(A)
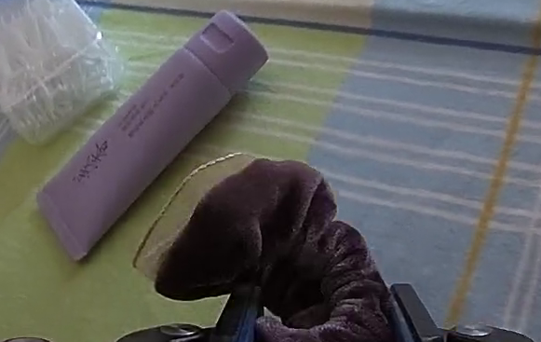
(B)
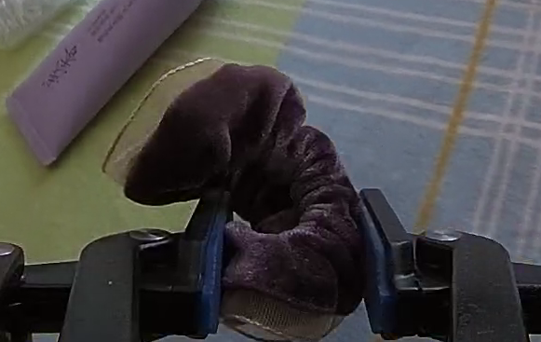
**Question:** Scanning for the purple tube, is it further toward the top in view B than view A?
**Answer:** Yes.

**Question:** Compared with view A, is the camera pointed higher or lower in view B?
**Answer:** Lower.

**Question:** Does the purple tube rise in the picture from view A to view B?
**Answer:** Yes.

